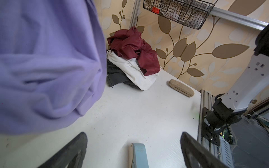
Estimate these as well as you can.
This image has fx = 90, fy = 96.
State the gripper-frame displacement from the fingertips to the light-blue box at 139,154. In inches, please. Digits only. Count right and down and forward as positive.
(0.6, 6.7, 3.1)
